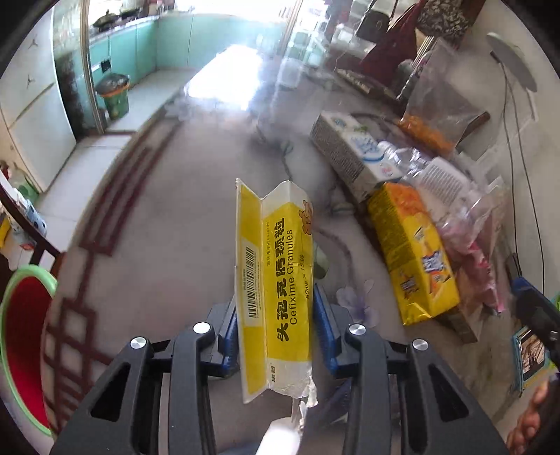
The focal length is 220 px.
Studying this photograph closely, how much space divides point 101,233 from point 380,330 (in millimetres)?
240

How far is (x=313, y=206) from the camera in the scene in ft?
0.633

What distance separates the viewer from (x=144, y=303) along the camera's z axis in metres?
0.118

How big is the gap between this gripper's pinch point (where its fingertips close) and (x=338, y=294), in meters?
0.054

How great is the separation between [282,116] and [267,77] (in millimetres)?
155

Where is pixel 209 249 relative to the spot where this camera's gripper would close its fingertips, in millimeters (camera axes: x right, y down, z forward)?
(-51, -25, 18)

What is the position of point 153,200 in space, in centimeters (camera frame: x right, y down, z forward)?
(-10.5, -2.9, 15.4)

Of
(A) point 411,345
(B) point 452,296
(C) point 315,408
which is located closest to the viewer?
(A) point 411,345

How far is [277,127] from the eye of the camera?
241 mm

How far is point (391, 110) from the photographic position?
1.392 ft

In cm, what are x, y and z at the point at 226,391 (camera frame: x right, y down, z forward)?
(-3.3, 9.7, 10.6)

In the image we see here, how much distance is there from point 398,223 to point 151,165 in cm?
23.2

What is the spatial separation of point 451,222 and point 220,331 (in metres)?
0.225

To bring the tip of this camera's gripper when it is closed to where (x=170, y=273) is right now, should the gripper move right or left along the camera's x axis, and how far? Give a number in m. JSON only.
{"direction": "left", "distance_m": 0.075}

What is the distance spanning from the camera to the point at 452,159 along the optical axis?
422 mm

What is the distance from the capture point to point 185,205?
16.0cm

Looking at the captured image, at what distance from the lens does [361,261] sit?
0.178m

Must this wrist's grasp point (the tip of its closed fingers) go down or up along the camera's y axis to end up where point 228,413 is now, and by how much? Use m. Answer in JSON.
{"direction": "down", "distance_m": 0.077}

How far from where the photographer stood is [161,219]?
14.9cm

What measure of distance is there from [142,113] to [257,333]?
1893 millimetres

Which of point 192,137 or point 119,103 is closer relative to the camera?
point 192,137

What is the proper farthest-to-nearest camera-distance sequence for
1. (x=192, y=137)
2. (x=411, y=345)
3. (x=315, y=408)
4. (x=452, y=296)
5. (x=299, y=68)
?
(x=299, y=68), (x=192, y=137), (x=452, y=296), (x=315, y=408), (x=411, y=345)

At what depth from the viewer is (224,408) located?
10.0 centimetres

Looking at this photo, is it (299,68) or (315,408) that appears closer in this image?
(315,408)

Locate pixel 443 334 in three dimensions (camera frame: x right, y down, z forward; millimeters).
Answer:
(175, 106, 163)

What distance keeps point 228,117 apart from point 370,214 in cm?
20.1
